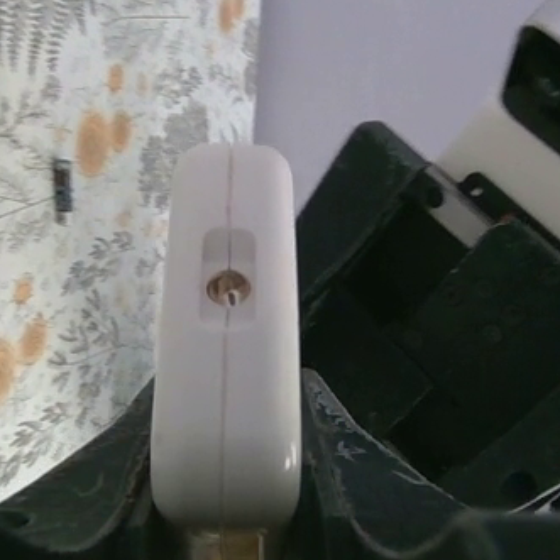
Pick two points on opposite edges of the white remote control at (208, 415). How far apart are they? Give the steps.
Real span ≈ 1.7 cm
Edge pixels: (153, 415), (300, 415)
Span in pixels = 300 − 153 = 147 px
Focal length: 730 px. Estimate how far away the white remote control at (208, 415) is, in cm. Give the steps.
Depth = focal length × real span ÷ span in pixels = 730 × 1.7 ÷ 147 = 8.4 cm
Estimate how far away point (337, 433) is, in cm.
10.6
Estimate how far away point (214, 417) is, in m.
0.083
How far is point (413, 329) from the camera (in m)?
0.207
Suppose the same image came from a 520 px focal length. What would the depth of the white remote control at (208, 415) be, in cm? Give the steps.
Depth = focal length × real span ÷ span in pixels = 520 × 1.7 ÷ 147 = 6.0 cm
